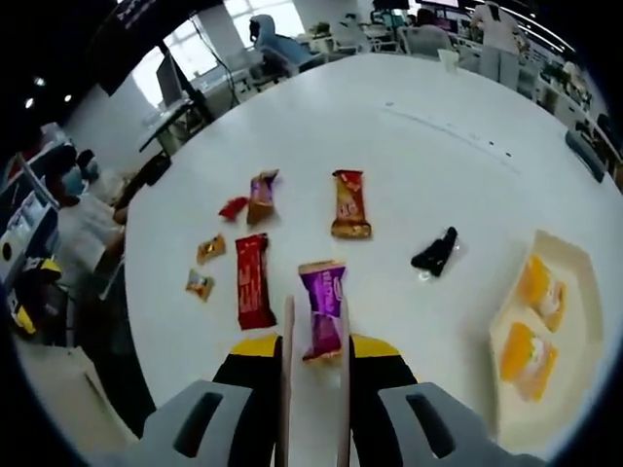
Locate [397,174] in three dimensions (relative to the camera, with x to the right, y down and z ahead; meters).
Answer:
(0.095, -0.076, 0.216)

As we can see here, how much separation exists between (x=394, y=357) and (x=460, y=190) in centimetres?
19.9

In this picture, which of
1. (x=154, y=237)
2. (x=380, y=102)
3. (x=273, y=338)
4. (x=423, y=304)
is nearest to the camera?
(x=273, y=338)

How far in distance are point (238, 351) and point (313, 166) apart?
234 mm

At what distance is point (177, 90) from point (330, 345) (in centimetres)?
86.4

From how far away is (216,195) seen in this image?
289mm

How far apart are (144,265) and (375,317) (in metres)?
0.363

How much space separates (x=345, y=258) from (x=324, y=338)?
7.3 centimetres

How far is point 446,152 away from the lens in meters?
0.216

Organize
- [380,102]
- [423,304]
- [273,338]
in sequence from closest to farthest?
1. [273,338]
2. [423,304]
3. [380,102]

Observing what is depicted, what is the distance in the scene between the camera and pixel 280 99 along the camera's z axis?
45.1 centimetres

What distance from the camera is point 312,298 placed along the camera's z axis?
15.9cm

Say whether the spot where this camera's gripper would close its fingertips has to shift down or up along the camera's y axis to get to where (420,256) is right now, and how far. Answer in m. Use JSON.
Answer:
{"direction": "up", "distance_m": 0.042}

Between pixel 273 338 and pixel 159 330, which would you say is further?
pixel 159 330

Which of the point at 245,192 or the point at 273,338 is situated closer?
the point at 273,338

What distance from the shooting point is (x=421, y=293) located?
0.148m

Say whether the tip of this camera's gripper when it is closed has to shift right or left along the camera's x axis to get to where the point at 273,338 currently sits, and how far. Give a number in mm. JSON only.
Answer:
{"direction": "left", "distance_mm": 32}

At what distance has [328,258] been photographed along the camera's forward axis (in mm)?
187

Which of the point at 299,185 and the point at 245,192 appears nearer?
the point at 299,185

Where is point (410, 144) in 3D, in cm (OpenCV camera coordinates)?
(13.0, -13.1, 23.7)

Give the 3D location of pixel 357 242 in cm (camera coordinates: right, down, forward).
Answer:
(3.9, 0.2, 18.7)

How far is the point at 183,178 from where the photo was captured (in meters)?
0.368

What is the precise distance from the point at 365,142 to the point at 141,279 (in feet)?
1.361

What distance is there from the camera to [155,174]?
429 millimetres

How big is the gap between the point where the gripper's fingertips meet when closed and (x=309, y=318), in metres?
0.041

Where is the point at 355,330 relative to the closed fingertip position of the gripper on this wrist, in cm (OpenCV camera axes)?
(2.1, 1.5, 2.1)

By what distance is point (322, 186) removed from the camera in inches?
9.23
